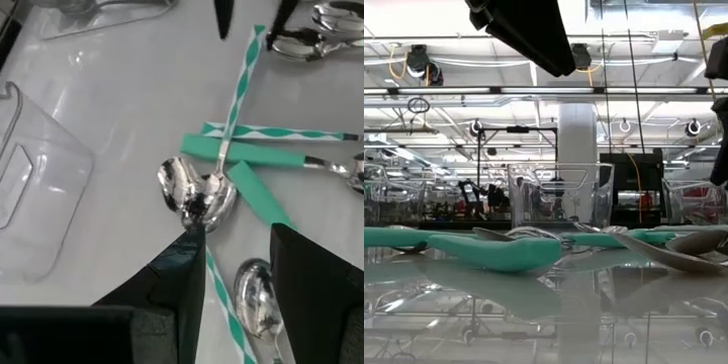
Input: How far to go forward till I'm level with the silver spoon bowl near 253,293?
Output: 9.6 centimetres
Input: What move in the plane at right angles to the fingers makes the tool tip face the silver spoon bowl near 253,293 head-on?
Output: right: 2.5 centimetres and down: 9.8 centimetres
